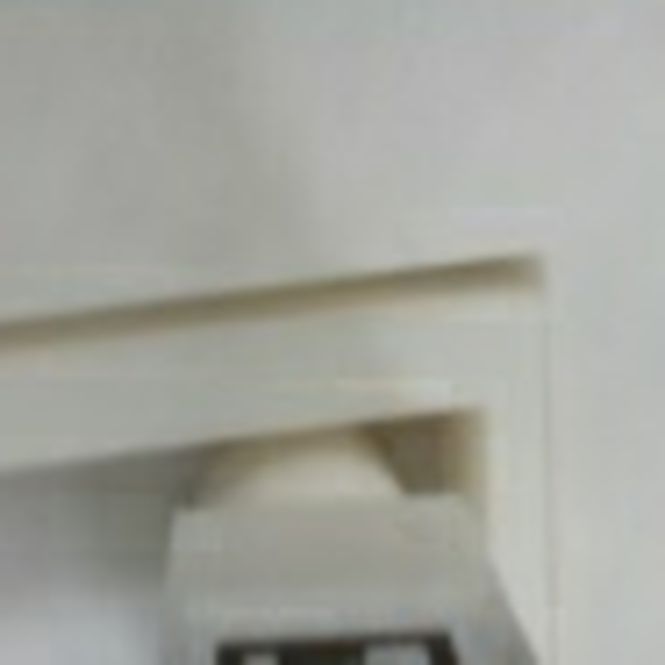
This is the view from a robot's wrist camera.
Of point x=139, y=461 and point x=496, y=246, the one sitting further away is point x=139, y=461.
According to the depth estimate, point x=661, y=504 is 126 mm from the camera.
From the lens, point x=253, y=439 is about 126 mm away.
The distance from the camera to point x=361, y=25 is 117 mm.
